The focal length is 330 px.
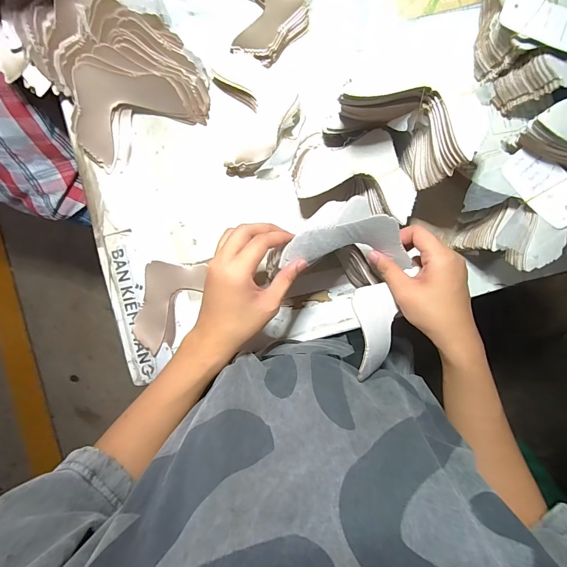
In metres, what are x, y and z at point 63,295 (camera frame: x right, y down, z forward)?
(-0.897, 0.041, 1.429)

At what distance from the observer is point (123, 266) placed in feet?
1.610

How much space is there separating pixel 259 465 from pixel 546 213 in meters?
0.408

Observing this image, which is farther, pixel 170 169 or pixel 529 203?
pixel 170 169

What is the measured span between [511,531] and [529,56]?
1.745 feet

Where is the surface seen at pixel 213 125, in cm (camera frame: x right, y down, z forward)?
(-10.2, -23.8, 48.3)

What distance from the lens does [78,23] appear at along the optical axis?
1.341 ft

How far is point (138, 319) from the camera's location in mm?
487

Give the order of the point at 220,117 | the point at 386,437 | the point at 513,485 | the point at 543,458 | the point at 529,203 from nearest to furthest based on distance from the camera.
1. the point at 386,437
2. the point at 513,485
3. the point at 529,203
4. the point at 220,117
5. the point at 543,458

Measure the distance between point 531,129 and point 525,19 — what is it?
16.9 centimetres

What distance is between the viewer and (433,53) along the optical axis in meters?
0.469

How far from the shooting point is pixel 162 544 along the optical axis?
220mm

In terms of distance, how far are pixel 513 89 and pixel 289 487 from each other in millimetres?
565

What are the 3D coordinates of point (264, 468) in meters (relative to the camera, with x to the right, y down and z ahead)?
(-0.013, 0.138, 0.261)

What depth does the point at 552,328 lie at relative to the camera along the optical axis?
4.458 feet

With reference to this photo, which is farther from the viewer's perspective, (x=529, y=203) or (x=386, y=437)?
(x=529, y=203)

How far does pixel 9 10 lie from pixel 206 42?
0.228m

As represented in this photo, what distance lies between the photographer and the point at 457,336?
313 mm

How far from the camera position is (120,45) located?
1.379 feet

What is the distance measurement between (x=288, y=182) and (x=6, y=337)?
58.19 inches

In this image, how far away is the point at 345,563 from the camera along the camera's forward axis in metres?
0.197

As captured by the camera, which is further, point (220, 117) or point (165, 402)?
point (220, 117)

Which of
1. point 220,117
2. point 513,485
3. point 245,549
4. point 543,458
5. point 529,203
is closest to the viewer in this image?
point 245,549
